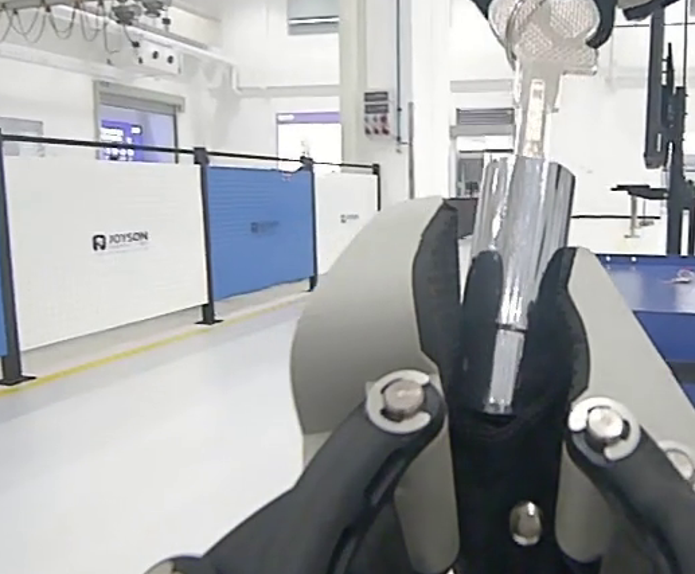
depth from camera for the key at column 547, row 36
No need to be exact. 0.13 metres
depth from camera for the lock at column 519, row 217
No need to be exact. 0.12 metres
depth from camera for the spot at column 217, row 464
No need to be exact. 2.36 metres
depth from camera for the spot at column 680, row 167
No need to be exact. 2.49 metres
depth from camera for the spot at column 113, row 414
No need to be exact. 2.95 metres
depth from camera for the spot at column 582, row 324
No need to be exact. 0.10 metres
